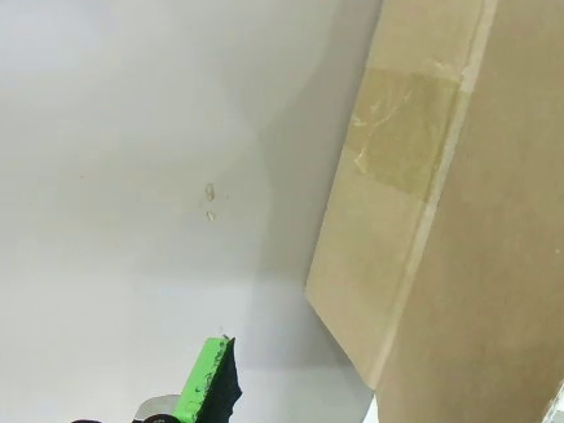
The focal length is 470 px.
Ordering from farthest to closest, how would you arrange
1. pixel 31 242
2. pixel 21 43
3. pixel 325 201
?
1. pixel 325 201
2. pixel 31 242
3. pixel 21 43

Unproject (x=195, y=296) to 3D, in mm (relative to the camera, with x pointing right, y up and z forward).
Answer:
(-54, -53, 288)

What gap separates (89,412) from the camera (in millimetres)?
289

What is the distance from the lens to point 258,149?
0.269 m

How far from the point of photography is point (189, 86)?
0.246 meters

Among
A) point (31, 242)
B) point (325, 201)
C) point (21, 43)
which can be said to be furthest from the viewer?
point (325, 201)

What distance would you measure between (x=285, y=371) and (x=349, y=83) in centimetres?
20.5

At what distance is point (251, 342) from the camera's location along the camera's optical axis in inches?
12.24

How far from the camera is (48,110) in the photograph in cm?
22.6

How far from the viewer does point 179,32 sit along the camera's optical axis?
234 mm

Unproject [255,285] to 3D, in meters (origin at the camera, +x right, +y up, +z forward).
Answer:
(-0.017, -0.047, 0.297)

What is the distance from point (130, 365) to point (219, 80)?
188 mm

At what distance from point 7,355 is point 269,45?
25.0 centimetres

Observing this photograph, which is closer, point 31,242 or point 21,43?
point 21,43

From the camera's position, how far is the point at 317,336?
326mm

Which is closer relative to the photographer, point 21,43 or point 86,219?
point 21,43

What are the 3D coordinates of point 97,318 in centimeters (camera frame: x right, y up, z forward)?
(-11.6, -6.5, 27.1)

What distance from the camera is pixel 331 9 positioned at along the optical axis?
0.253 metres

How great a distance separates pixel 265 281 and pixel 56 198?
13.9cm

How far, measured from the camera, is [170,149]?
0.833 feet

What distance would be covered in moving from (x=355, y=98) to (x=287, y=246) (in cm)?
10.0
